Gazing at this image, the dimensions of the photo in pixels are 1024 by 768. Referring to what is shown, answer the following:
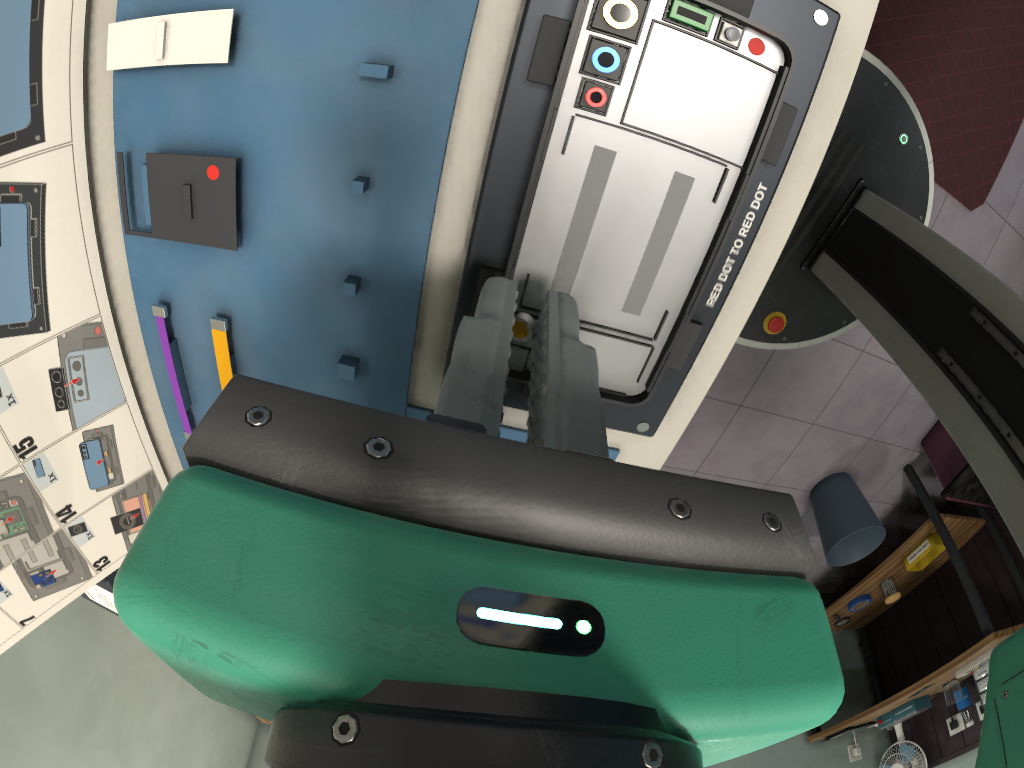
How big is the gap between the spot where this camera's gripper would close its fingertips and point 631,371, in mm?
67

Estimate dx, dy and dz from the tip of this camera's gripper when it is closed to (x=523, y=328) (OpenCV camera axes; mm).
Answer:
(-1, 7, -2)

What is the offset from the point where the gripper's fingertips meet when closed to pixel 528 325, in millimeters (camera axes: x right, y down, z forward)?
(1, 6, -3)

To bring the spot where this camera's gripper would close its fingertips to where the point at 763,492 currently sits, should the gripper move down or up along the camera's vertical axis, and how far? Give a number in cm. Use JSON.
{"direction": "down", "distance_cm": 4.7}

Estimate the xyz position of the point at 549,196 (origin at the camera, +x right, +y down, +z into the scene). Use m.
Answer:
(0.013, -0.066, 0.162)

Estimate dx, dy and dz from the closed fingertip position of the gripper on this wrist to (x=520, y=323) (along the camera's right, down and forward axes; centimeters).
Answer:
(-0.2, 0.5, -0.2)

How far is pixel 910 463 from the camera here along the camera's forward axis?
1.364 metres

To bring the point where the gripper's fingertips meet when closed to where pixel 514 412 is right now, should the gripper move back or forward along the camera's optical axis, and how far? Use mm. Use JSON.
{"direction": "forward", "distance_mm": 80}

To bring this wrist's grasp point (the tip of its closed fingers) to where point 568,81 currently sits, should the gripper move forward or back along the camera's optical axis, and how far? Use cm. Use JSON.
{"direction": "back", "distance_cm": 2.6}

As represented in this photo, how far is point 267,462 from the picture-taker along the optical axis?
64 millimetres

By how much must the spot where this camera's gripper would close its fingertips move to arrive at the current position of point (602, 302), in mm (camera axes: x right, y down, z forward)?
(31, -7, 24)

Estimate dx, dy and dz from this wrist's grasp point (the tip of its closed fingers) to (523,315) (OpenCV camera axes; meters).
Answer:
(-0.001, 0.002, -0.002)

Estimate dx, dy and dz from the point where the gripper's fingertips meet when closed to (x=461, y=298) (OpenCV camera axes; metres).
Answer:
(-0.025, -0.009, 0.030)

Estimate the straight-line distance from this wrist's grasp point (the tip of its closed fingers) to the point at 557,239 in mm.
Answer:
32

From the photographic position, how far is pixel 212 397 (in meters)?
0.248

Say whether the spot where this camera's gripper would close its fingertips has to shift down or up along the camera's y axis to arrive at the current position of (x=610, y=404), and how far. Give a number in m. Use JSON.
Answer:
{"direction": "down", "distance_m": 0.035}

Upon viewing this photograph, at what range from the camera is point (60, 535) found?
222 millimetres
